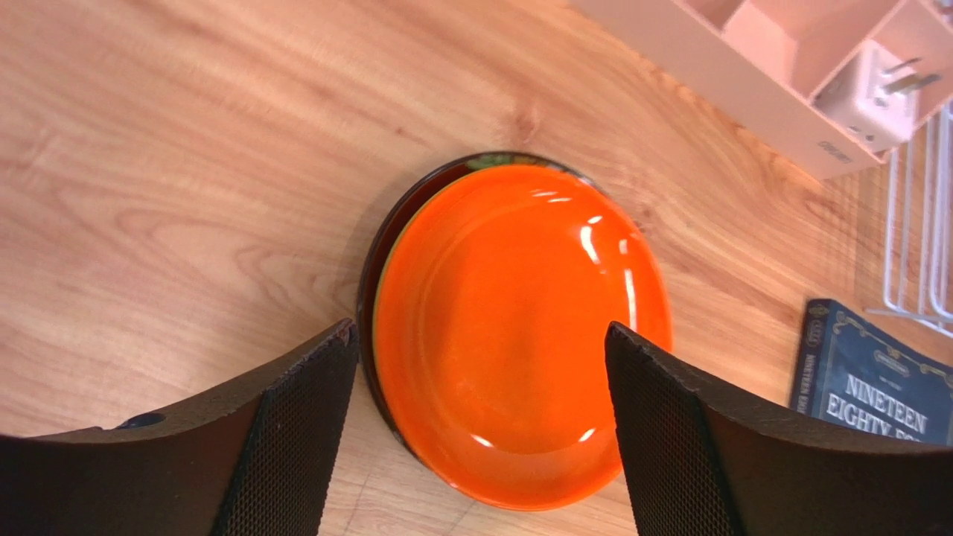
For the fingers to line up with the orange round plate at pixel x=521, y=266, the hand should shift 1.8 centimetres to the right.
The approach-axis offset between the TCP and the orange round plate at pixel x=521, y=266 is 6.7 centimetres.
